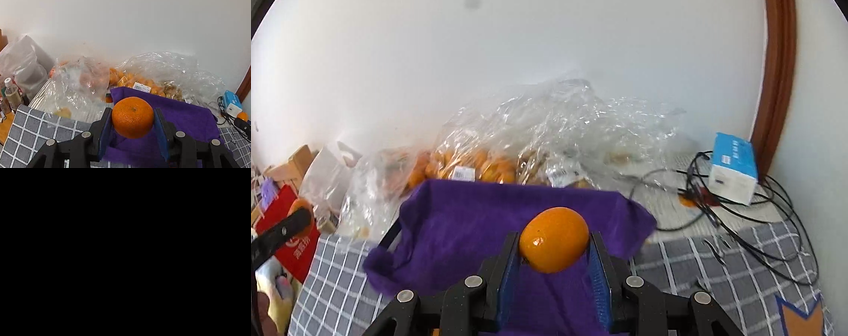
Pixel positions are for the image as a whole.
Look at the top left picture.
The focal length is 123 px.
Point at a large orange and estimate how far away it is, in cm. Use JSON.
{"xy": [132, 117], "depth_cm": 9.9}
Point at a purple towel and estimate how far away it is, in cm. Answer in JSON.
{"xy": [187, 117], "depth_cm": 36.3}
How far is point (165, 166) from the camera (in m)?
0.205
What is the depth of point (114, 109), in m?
0.108
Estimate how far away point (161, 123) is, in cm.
9.1
